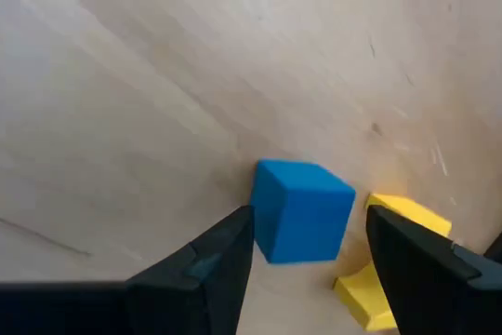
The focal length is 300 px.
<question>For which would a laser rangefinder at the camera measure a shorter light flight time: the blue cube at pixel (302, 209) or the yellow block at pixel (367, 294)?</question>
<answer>The blue cube</answer>
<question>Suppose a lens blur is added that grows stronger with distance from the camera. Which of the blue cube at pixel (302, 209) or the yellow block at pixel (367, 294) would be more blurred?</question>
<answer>The yellow block</answer>
